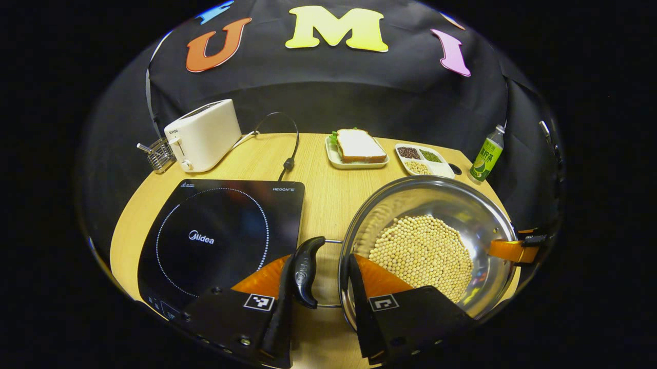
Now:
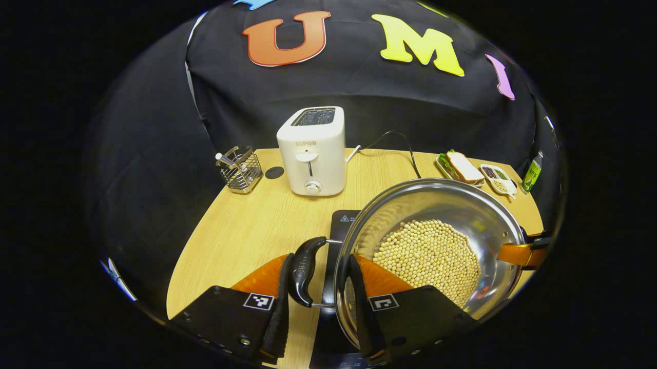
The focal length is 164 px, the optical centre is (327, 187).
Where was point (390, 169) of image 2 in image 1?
[269, 150]
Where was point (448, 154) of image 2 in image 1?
[340, 131]
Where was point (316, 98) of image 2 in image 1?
[230, 93]
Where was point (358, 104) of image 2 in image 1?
[261, 94]
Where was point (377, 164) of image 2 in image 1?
[261, 146]
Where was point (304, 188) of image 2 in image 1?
[185, 166]
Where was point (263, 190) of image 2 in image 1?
[171, 170]
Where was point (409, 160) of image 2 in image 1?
[295, 141]
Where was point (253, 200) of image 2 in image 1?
[164, 178]
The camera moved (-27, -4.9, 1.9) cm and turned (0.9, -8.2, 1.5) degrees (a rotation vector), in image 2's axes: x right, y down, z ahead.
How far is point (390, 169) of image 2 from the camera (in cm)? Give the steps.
In image 1: (269, 150)
Lens distortion: too large to triangulate
Estimated depth: about 41.8 cm
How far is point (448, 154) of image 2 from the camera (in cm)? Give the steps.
In image 1: (340, 131)
Lens distortion: too large to triangulate
Estimated depth: about 38.7 cm
